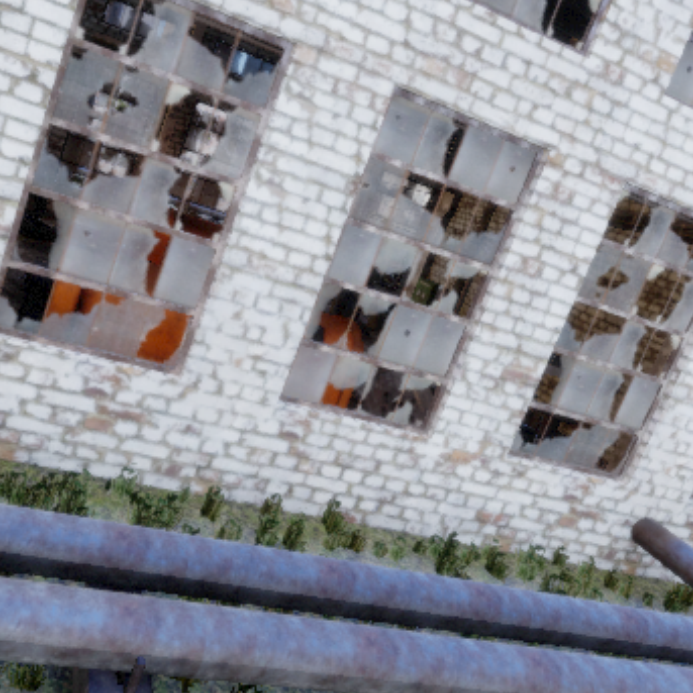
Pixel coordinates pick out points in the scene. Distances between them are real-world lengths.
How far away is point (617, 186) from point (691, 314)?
332cm

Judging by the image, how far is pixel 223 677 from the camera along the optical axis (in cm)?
598

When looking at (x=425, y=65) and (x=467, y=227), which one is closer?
(x=425, y=65)

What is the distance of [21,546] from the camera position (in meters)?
5.93

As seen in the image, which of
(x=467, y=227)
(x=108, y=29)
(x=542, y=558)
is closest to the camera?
(x=542, y=558)

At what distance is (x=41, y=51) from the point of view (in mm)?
7288

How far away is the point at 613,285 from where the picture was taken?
21.9m

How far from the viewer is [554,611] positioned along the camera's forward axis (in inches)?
353

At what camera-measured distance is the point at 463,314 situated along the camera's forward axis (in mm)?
28100

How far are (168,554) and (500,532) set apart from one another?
7869 mm

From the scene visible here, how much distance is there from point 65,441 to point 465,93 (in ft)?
25.8

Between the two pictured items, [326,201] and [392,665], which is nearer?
[392,665]

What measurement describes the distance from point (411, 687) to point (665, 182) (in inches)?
357

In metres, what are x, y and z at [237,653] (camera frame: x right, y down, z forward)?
(-1.01, 2.64, 5.95)

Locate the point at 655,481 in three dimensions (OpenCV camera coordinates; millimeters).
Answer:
(5773, 2457, 13997)

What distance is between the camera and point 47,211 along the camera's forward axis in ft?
79.6

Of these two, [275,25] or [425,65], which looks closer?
[275,25]

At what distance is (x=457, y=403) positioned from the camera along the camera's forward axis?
11.6 meters

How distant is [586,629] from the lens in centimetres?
915

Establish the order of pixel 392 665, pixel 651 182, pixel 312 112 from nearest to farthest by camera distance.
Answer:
pixel 392 665 < pixel 312 112 < pixel 651 182

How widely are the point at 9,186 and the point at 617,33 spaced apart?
9.38 metres

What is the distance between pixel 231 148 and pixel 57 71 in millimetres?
65574

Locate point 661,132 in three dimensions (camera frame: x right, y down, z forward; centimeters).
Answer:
(510, -362, 1124)
